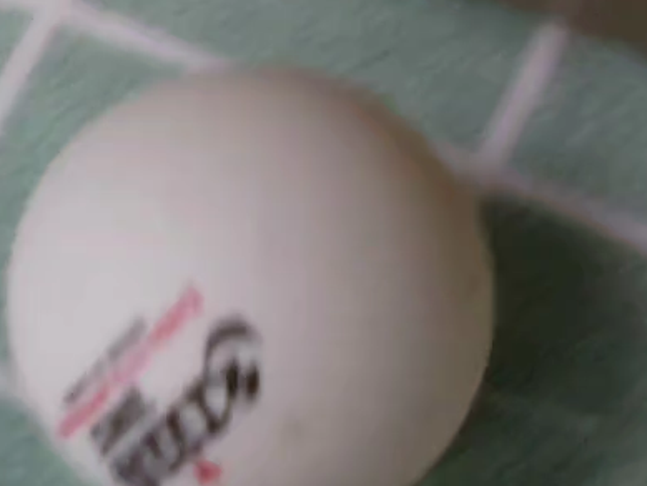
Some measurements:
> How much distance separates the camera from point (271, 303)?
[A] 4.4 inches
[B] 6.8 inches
A
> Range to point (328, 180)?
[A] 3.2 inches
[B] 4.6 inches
B
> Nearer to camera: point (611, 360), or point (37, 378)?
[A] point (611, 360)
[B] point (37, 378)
B
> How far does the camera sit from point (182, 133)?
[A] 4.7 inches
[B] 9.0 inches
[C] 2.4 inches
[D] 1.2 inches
A
